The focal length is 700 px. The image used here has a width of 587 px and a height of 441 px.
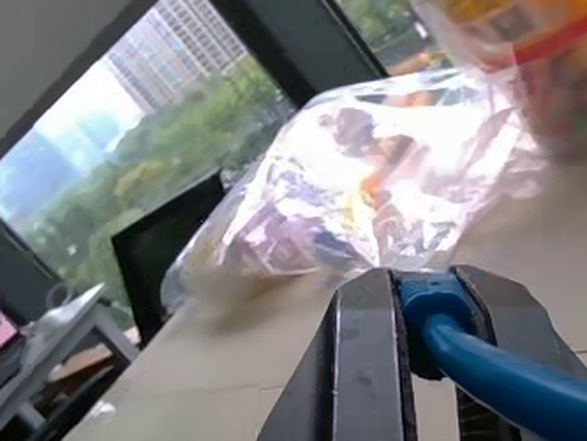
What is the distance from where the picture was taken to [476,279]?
83 mm

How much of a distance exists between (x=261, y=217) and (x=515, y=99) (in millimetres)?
254

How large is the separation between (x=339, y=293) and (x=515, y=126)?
1.341 feet

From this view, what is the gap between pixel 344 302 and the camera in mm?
81

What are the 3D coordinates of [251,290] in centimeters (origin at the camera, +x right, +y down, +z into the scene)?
(-3.7, 6.3, 63.4)

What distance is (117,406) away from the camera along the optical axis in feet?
2.320

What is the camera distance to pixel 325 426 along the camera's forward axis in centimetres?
6.4

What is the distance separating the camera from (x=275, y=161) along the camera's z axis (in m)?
0.666

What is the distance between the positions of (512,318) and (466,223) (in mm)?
382

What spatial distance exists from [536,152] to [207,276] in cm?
31.5

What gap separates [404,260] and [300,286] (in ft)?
0.500

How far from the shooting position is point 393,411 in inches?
2.52

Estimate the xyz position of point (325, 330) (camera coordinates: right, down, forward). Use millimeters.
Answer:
(4, 12, 77)

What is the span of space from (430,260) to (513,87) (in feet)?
0.401

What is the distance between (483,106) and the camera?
1.651 ft

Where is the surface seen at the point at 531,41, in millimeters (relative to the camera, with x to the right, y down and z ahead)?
(141, -106, 405)

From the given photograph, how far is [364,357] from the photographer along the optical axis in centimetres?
7.1

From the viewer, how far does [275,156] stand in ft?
2.220
